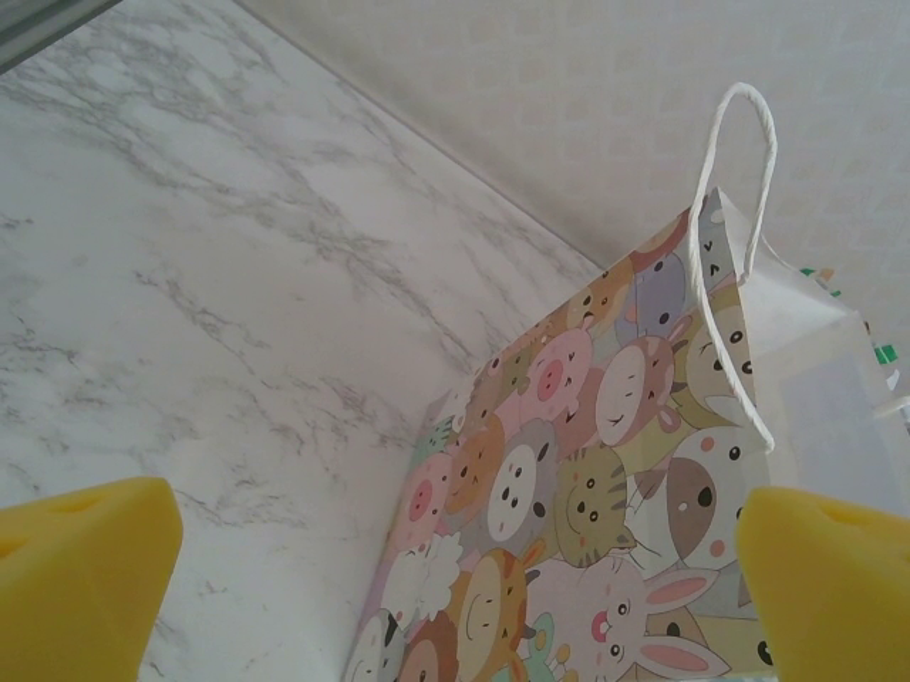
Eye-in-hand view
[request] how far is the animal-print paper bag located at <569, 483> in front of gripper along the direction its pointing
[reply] 11.3 cm
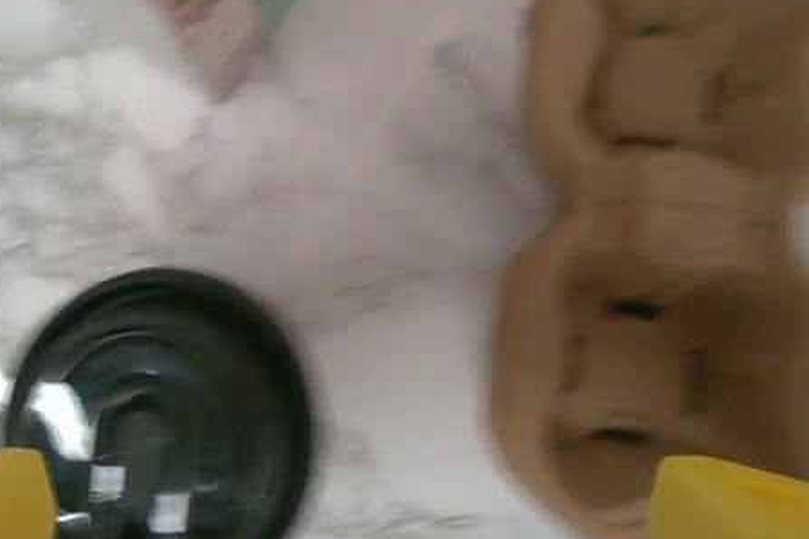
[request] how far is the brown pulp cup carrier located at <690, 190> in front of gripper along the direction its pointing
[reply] 14.0 cm
